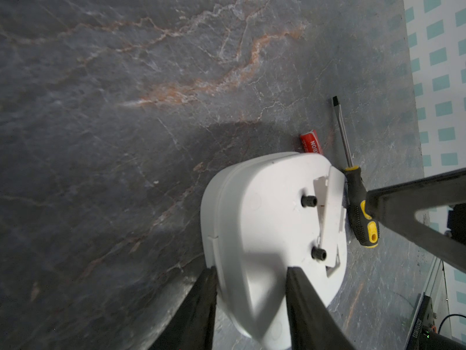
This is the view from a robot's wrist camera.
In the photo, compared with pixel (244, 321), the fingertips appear higher.
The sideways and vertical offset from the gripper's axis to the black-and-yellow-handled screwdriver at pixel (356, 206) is 11.5 cm right and 3.7 cm down.
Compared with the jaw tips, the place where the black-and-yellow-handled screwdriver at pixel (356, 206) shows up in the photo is higher.
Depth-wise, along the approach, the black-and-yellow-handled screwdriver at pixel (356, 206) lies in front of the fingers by 10.6 cm.
